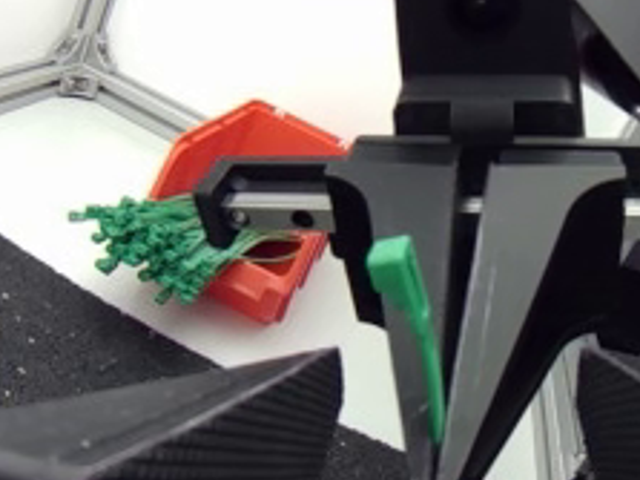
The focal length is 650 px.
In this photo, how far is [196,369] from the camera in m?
0.48

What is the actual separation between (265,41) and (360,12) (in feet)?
0.41

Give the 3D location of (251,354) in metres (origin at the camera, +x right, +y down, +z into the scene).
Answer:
(-0.059, 0.096, 0.539)

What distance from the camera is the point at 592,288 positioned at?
148mm

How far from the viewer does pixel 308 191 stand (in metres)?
0.18

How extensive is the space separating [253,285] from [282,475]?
1.420ft

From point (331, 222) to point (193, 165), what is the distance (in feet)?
1.38

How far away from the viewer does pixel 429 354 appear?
0.10 meters

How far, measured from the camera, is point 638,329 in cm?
124.8

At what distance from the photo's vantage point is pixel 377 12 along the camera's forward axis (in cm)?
74.1

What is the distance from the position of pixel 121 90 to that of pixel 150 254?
451 millimetres

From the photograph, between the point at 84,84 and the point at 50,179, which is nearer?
the point at 50,179

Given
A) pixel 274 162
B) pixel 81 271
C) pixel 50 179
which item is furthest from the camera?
pixel 50 179

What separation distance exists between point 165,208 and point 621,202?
1.372 feet

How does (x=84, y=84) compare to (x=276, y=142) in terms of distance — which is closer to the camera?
(x=276, y=142)

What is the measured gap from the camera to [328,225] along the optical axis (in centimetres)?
18.0

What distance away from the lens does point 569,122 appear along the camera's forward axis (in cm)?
15.2

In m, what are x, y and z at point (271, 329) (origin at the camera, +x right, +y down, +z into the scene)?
(-0.045, 0.080, 0.582)

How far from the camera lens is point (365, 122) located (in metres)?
0.80

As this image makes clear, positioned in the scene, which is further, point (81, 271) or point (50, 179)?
point (50, 179)

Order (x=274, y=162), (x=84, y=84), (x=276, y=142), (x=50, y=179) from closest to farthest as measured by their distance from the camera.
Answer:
(x=274, y=162) → (x=50, y=179) → (x=276, y=142) → (x=84, y=84)

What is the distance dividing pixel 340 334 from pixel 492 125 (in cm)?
47.8

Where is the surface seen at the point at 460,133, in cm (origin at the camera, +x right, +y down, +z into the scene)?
(3.5, -2.6, 15.7)
